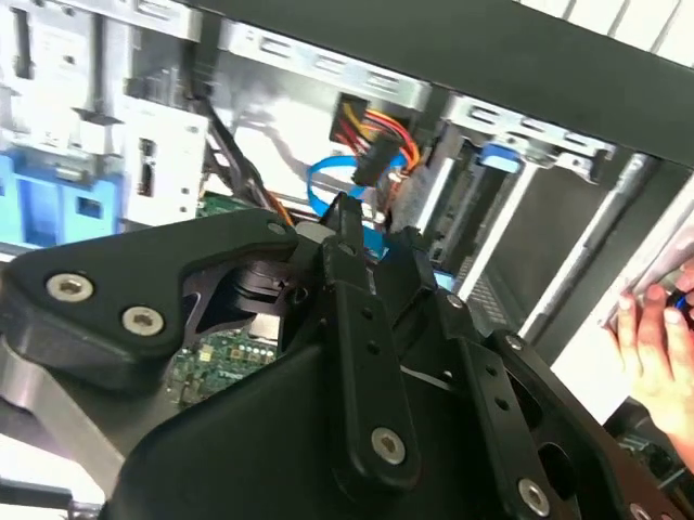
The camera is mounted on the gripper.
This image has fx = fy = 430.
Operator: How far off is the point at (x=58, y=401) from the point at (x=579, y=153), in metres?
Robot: 0.224
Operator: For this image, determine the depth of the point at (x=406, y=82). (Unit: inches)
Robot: 7.0
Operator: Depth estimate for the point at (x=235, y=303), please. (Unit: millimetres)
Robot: 111
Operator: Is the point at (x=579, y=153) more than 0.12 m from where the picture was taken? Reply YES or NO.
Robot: YES.
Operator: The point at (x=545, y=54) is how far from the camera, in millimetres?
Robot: 170
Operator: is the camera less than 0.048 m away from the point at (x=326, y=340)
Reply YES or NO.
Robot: NO.
